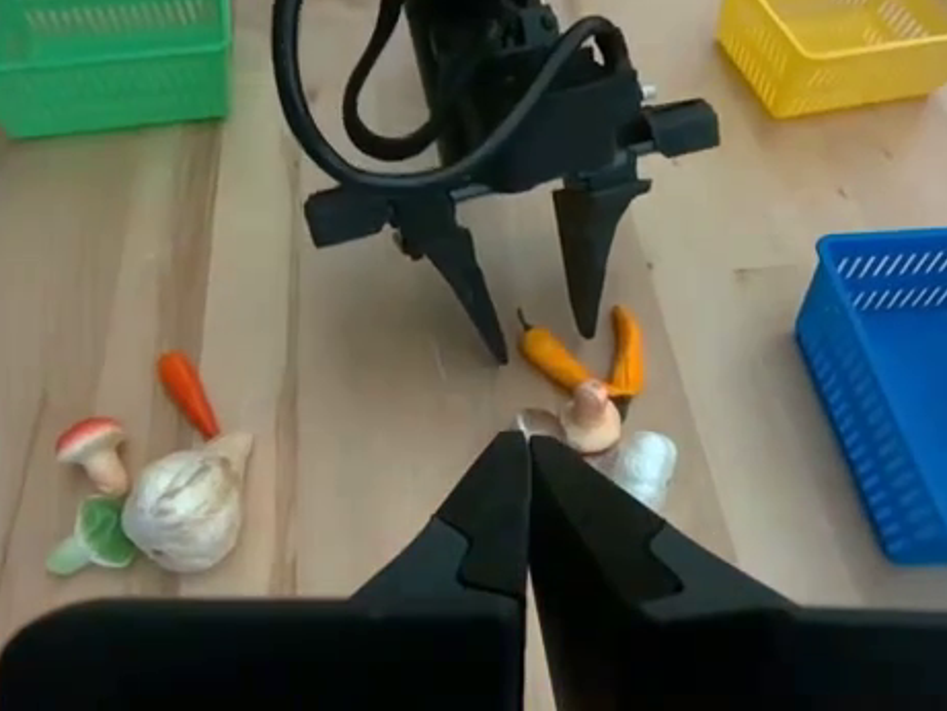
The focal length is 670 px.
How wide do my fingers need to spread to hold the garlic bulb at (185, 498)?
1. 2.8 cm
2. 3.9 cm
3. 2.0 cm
2. 3.9 cm
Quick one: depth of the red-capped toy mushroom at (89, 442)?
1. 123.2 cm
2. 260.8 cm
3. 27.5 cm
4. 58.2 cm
3. 27.5 cm
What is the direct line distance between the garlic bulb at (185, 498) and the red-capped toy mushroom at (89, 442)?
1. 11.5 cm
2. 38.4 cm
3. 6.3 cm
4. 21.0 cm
3. 6.3 cm
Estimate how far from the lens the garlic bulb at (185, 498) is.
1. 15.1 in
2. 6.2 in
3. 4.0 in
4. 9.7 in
4. 9.7 in
